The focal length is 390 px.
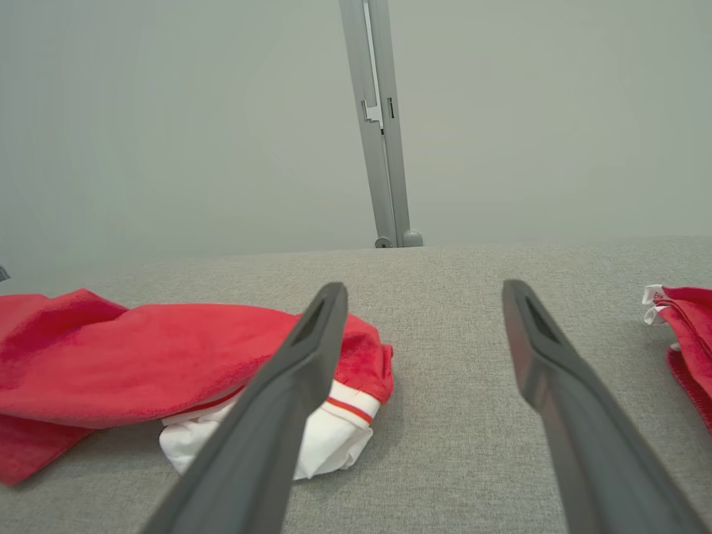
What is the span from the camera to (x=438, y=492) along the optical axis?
8.33 inches

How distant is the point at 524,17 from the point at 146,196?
794 mm

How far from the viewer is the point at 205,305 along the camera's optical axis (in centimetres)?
31.6

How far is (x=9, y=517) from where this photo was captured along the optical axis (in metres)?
0.255

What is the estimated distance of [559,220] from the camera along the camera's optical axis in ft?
2.352

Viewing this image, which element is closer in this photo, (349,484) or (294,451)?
(294,451)

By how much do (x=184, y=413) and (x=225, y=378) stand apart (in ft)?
0.109

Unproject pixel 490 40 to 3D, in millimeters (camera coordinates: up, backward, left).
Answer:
(366, -599, -217)

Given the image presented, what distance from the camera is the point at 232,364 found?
25.4 centimetres

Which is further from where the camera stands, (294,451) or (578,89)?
(578,89)

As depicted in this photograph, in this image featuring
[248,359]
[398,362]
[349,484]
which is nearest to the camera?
[349,484]

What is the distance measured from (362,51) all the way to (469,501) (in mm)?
662

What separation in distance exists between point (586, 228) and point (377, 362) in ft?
2.156

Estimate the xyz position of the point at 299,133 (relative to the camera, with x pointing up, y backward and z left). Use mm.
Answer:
(246, -738, 101)

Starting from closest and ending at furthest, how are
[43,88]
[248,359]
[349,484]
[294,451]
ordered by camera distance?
[294,451] < [349,484] < [248,359] < [43,88]

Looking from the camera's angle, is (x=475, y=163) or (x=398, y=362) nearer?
(x=398, y=362)

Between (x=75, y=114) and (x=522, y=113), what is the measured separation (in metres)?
0.842

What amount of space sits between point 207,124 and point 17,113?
0.395 meters

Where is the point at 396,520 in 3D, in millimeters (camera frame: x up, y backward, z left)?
(-134, -205, -22)

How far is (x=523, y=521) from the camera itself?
0.190m

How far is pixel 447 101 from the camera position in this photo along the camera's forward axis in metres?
0.661

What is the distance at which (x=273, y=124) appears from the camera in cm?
74.0

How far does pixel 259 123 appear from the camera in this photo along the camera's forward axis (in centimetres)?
74.4
